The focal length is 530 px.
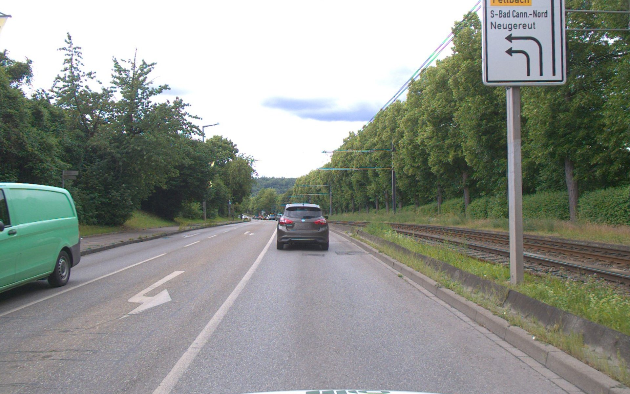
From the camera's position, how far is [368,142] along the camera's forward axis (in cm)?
7266

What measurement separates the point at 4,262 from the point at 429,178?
45.9 m

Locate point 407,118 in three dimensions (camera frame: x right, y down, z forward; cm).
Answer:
(796, -657, 4852)

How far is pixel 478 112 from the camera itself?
1300 inches

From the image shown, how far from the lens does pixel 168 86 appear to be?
3124 cm

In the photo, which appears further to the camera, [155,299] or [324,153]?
[324,153]

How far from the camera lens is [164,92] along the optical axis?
31340 millimetres

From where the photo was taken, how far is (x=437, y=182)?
48431mm

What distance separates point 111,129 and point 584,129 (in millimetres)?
25606

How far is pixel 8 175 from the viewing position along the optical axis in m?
23.3

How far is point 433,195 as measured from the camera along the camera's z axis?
5404cm

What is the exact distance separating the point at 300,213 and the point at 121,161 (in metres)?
17.1

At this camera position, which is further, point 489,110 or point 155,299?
point 489,110

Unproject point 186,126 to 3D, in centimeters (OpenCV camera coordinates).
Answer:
(-799, -385, 3168)

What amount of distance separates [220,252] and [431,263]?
7442 millimetres

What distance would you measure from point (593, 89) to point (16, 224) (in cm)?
2488

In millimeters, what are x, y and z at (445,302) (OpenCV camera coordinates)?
(1956, 1616, 8287)

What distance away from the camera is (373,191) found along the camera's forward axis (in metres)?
77.2

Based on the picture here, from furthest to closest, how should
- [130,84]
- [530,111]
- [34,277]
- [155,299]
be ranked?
[130,84] → [530,111] → [34,277] → [155,299]

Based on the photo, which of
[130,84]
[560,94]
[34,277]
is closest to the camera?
[34,277]

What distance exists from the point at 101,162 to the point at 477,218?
80.1 ft

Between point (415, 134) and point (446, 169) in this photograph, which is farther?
point (415, 134)

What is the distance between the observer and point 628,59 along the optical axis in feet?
62.0
